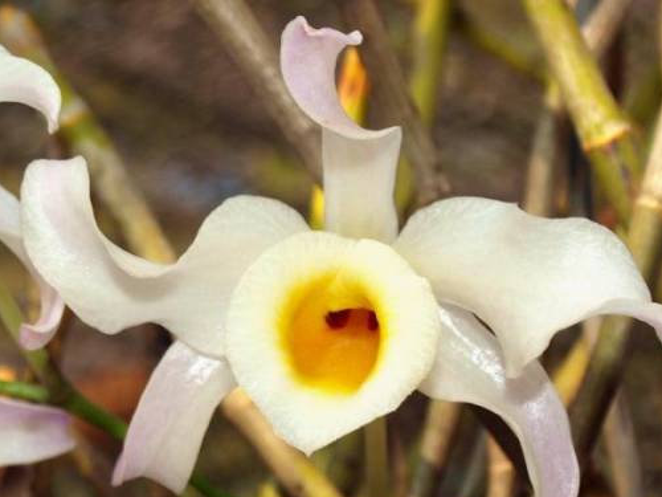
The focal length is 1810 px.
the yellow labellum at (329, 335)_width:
0.023 m.
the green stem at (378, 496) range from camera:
0.225 m.
